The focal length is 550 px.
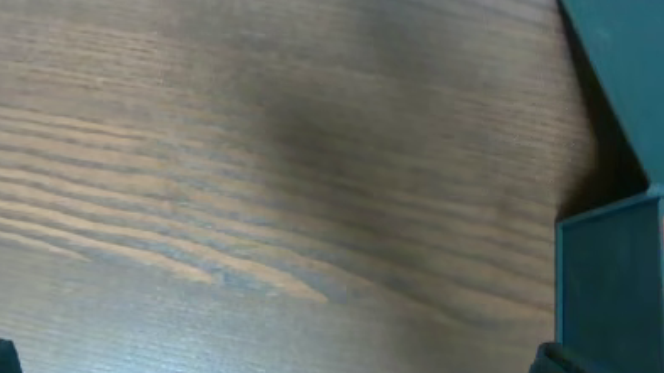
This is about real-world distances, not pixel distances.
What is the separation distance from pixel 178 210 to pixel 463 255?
16.6cm

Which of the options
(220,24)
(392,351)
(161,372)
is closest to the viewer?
(161,372)

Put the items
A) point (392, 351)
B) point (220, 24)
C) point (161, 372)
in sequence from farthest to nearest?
1. point (220, 24)
2. point (392, 351)
3. point (161, 372)

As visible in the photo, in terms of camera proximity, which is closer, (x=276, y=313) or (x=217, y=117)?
(x=276, y=313)

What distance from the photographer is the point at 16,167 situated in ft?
0.986

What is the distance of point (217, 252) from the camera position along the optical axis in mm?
307

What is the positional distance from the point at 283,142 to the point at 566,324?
0.188m

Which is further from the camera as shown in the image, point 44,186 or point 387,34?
point 387,34

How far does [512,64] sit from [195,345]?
25.8cm

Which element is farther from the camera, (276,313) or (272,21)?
(272,21)

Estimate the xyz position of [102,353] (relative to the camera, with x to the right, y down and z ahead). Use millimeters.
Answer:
(-124, 90, 285)

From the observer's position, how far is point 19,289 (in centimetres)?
28.6

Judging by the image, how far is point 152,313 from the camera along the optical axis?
294 mm

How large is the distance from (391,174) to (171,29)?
0.163 m

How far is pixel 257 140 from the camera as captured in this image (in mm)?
325

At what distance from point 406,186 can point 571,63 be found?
0.139 meters

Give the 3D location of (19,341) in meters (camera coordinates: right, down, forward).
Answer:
(-0.169, 0.084, 0.280)

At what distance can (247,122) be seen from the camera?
32.7 cm

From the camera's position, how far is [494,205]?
0.337 metres

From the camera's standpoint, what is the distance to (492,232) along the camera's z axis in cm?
33.2

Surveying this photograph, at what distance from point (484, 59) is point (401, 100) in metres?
0.062

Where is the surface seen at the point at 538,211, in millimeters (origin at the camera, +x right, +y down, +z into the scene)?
(120, 15, 339)

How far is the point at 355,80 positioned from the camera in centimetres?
34.4
